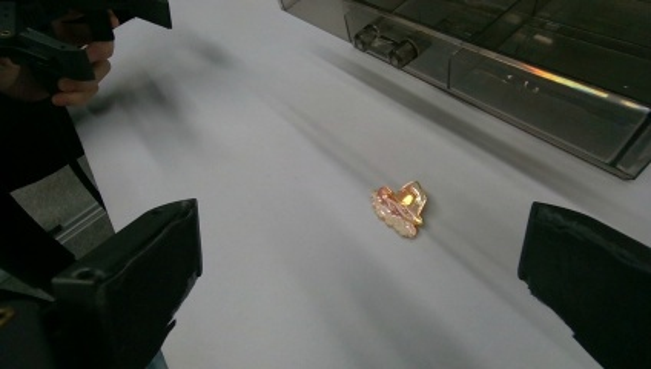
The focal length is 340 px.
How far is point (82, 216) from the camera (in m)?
1.343
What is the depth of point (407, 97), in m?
0.261
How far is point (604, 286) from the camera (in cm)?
6.7
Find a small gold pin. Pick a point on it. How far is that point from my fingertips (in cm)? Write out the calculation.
Where the fingertips would meet: at (351, 203), depth ≈ 11.2 cm
Small gold pin: at (398, 206), depth ≈ 20.4 cm
Ahead = object depth − fingertip depth = 20.4 − 11.2 = 9.2 cm
Right of the fingertips ≈ 3.6 cm
Down from the fingertips ≈ 0.7 cm
Total distance = √(ahead² + right² + down²) = √(9.2² + 3.6² + 0.7²) = 9.9 cm
